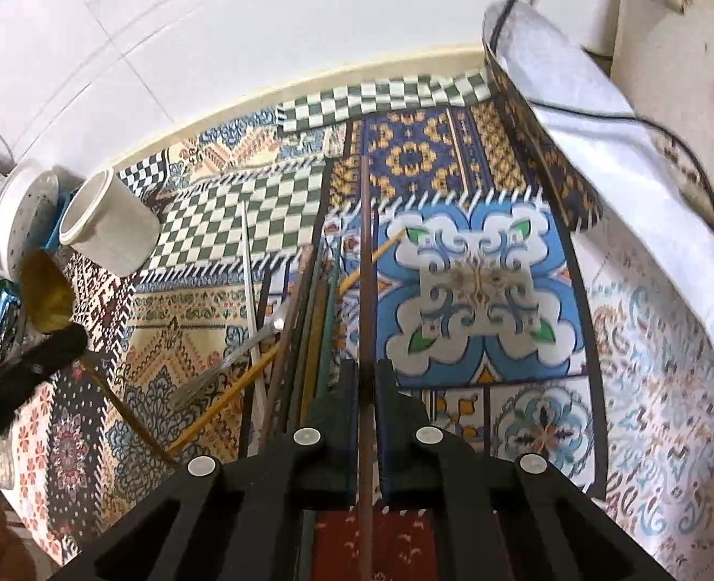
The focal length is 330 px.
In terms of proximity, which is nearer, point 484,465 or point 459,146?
point 484,465

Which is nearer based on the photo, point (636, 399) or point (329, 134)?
point (636, 399)

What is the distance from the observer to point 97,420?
0.239 meters

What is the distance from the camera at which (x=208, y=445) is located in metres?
0.203

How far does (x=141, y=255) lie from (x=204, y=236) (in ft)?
0.280

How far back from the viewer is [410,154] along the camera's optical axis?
0.880 feet

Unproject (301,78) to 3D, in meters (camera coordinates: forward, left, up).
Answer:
(0.310, 0.061, 0.232)

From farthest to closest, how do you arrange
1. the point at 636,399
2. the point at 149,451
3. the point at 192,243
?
1. the point at 192,243
2. the point at 149,451
3. the point at 636,399

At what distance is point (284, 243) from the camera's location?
0.854 feet

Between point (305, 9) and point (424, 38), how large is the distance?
0.124 meters

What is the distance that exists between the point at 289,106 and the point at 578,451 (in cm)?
40.0

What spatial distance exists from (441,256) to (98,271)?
0.406 m

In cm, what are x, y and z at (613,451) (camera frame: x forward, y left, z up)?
(13.2, -14.6, -9.2)

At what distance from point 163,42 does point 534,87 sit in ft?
1.242

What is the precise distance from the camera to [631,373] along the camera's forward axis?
5.73 inches

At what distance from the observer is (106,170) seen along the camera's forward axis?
25.6 centimetres

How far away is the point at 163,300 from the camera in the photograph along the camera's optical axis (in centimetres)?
27.6

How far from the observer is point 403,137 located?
0.919 feet

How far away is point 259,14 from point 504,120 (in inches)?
10.37

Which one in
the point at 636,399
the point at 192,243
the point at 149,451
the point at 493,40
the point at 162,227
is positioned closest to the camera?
the point at 636,399

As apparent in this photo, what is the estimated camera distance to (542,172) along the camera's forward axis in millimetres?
227

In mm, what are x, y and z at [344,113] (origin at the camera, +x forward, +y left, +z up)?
(312, 13, 183)

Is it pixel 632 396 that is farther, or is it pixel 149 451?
pixel 149 451
